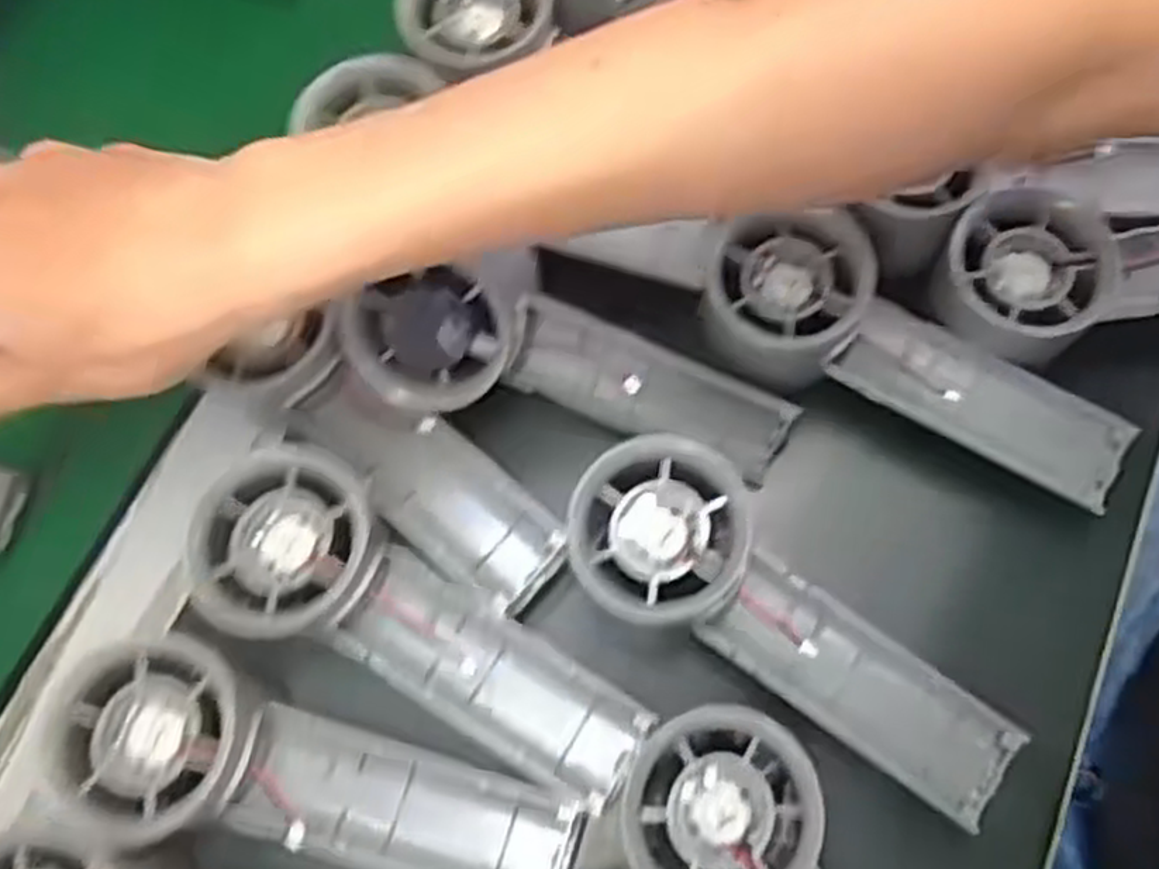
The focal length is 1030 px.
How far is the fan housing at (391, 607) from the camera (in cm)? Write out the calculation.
Edges: (198, 506), (655, 726)
True span ≈ 16.2 cm
Span in pixels = √((655 − 198)² + (726 − 506)²) = 507 px
Distance = focal length × true span / span in pixels = 1030 × 16.2 / 507 = 32.9 cm
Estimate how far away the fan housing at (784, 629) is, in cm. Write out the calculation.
Edges: (577, 481), (1020, 750)
True span ≈ 16.4 cm
Span in pixels = √((1020 − 577)² + (750 − 481)²) = 518 px
Distance = focal length × true span / span in pixels = 1030 × 16.4 / 518 = 32.6 cm
